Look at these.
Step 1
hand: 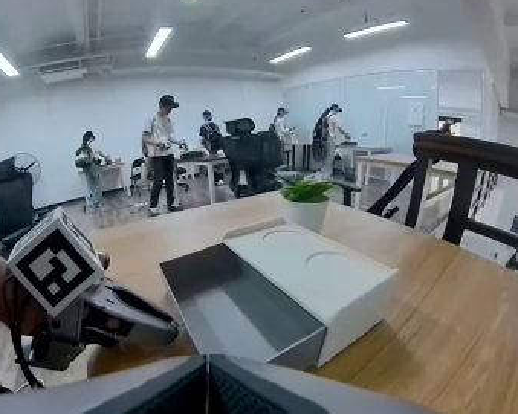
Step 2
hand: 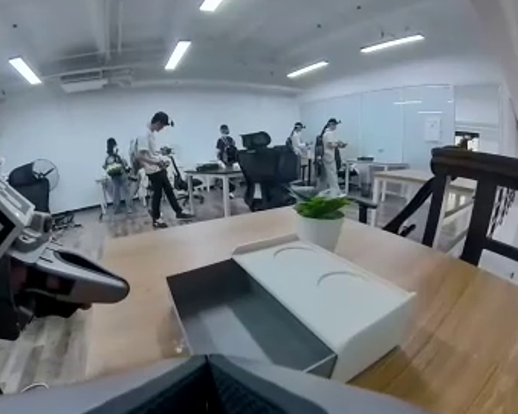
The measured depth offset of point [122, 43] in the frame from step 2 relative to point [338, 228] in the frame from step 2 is 3.38 metres.
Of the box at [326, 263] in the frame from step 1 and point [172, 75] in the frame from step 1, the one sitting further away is point [172, 75] in the frame from step 1.
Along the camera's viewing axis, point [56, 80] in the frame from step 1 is 3.76 metres out.
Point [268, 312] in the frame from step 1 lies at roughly 0.32 metres from the camera.
